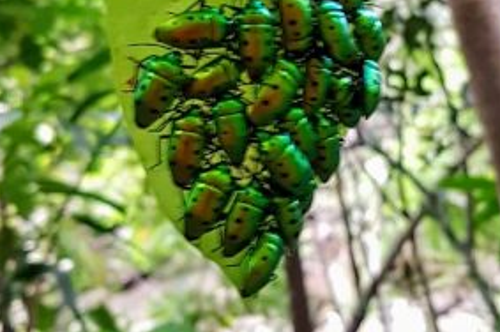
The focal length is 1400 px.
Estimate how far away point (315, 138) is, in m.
0.243
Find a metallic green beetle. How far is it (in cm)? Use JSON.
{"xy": [257, 37], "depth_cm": 24.2}
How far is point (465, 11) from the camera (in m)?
0.403
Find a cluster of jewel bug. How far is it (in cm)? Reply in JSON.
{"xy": [262, 105], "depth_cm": 23.6}
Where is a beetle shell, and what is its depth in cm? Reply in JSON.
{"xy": [244, 219], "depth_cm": 23.9}
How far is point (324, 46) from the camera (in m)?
0.250
